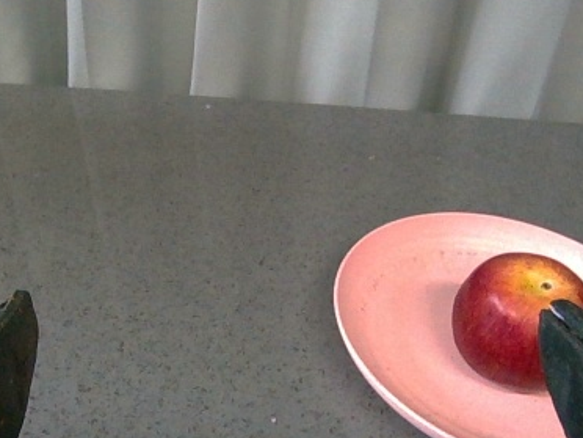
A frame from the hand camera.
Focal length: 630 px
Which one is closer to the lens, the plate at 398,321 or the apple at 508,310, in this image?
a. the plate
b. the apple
b
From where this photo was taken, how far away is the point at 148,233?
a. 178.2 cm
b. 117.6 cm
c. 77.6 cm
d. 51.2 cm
d
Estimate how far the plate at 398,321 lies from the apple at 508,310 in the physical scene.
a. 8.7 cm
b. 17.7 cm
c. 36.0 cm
a
